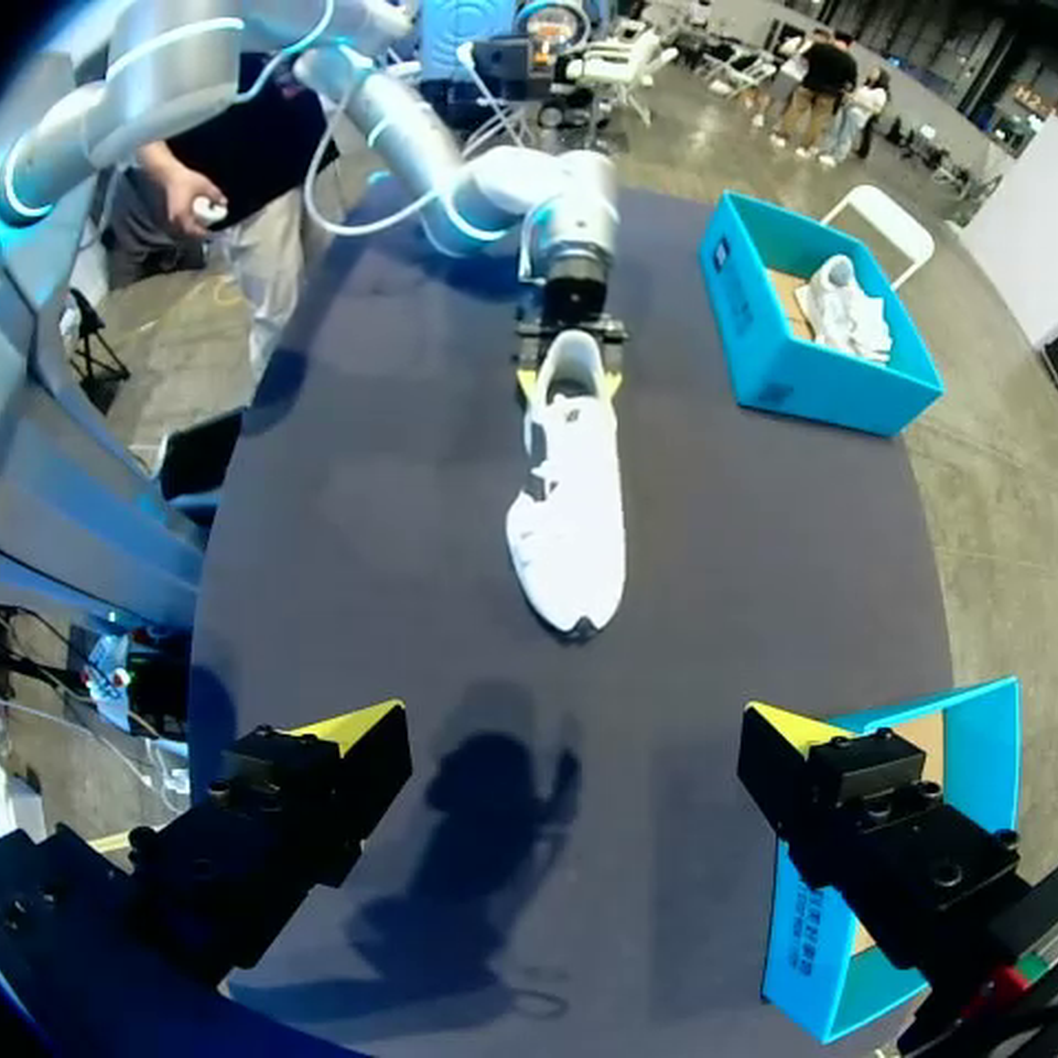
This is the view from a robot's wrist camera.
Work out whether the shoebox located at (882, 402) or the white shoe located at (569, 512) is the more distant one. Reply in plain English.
Of the two, the shoebox located at (882, 402) and the white shoe located at (569, 512), the farther is the shoebox.
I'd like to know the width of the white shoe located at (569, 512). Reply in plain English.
To grasp the white shoe located at (569, 512), the gripper must open about 9.0cm.
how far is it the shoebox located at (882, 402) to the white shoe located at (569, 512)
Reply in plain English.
Between the shoebox located at (882, 402) and the white shoe located at (569, 512), the distance is 48.8cm.
